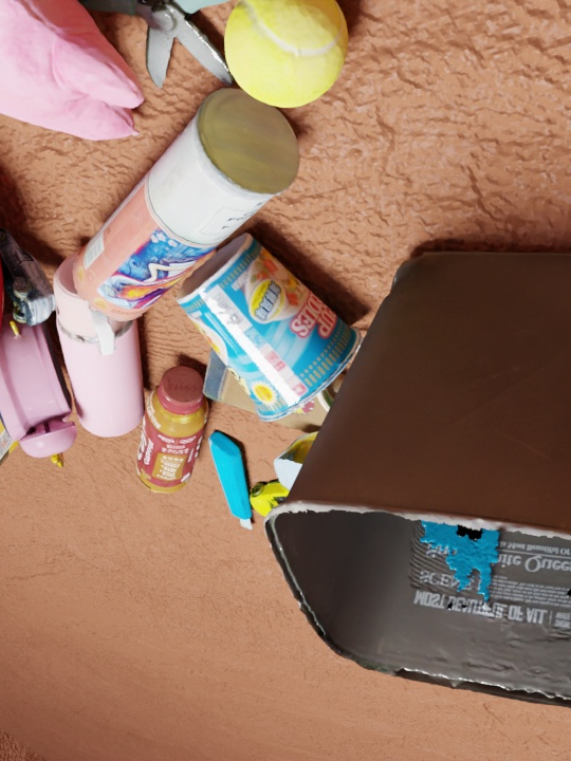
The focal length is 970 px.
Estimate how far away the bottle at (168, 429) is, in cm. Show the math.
Opposite edges: (184, 365), (161, 493)
Real span across the line of sight ≈ 12.2 cm
Apparent span = √((184 − 161)² + (493 − 365)²) = 130 px
Distance = focal length × real span ÷ apparent span = 970 × 12.2 ÷ 130 = 91.0 cm
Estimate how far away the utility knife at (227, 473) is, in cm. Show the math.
Opposite edges: (219, 431), (248, 528)
Real span across the line of sight ≈ 10.4 cm
Apparent span = √((248 − 219)² + (528 − 431)²) = 101 px
Distance = focal length × real span ÷ apparent span = 970 × 10.4 ÷ 101 = 99.9 cm
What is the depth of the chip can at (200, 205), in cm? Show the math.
Opposite edges: (274, 107), (105, 315)
Real span across the line of sight ≈ 18.2 cm
Apparent span = √((274 − 105)² + (315 − 107)²) = 268 px
Distance = focal length × real span ÷ apparent span = 970 × 18.2 ÷ 268 = 65.9 cm
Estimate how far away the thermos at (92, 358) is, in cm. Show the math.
Opposite edges: (72, 257), (99, 437)
Real span across the line of sight ≈ 15.6 cm
Apparent span = √((99 − 72)² + (437 − 257)²) = 182 px
Distance = focal length × real span ÷ apparent span = 970 × 15.6 ÷ 182 = 83.1 cm
